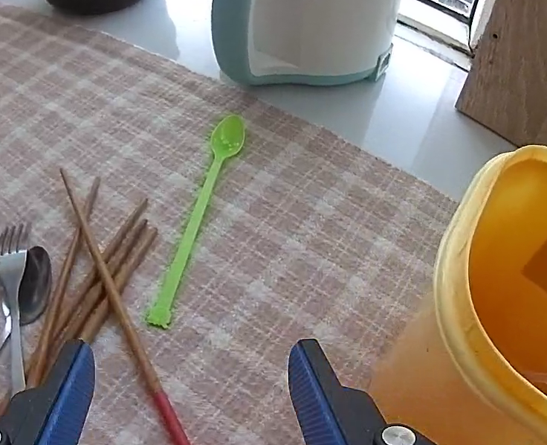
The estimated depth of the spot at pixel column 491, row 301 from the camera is 9.5in.
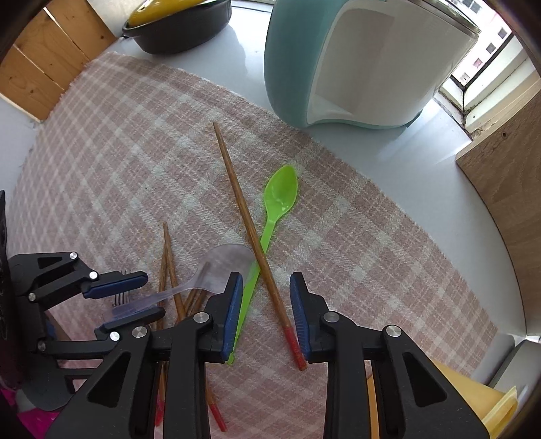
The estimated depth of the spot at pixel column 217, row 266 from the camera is 6.3in.
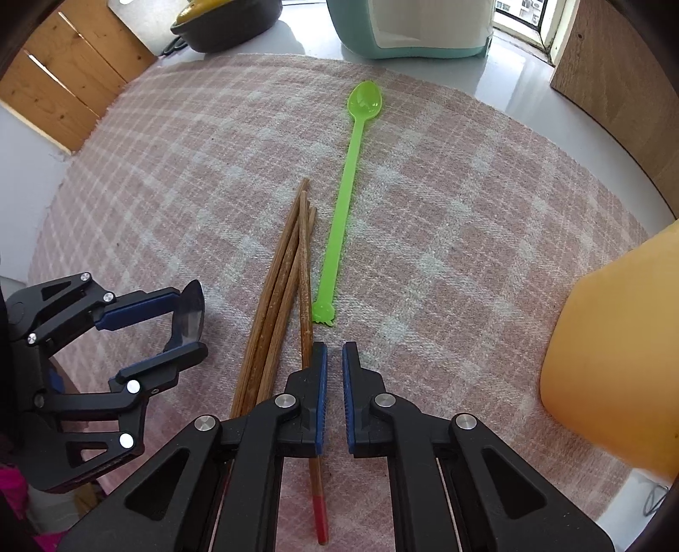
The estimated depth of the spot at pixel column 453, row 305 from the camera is 4.9in.
